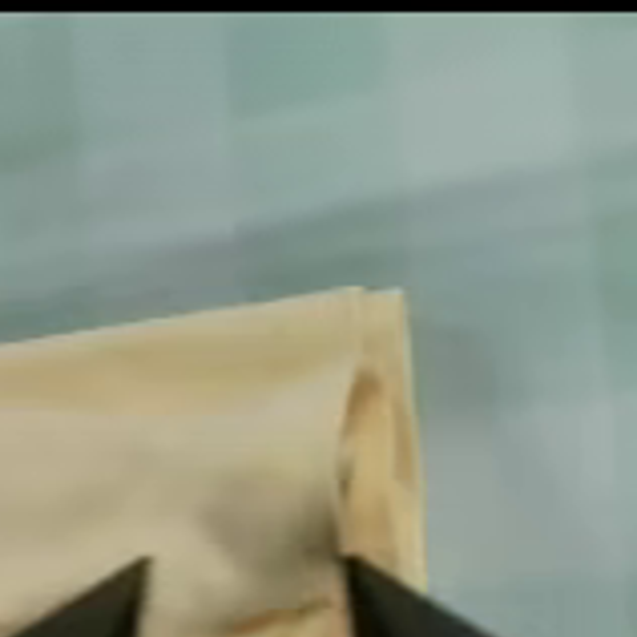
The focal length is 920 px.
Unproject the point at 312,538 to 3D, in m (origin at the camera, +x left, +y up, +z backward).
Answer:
(0.001, -0.048, -0.200)

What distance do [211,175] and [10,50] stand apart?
2.64 inches

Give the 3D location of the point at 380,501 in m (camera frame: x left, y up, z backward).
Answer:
(-0.014, -0.040, -0.198)

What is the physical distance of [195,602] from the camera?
0.202m

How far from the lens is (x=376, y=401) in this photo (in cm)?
20.2

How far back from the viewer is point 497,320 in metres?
0.207

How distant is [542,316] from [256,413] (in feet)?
0.216

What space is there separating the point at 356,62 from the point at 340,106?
0.035 feet

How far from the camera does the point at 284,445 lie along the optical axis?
0.202 metres

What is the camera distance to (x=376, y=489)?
0.199 meters

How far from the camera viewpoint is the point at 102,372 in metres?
0.217

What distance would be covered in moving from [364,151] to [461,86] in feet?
0.082

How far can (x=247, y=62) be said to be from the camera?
22.7 centimetres

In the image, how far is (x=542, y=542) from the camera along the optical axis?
199 mm

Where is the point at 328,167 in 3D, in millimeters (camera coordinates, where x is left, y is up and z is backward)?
(-2, 35, -219)

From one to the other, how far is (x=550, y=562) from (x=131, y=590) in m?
0.089

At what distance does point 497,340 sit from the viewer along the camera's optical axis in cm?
20.7

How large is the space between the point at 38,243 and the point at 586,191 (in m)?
0.131
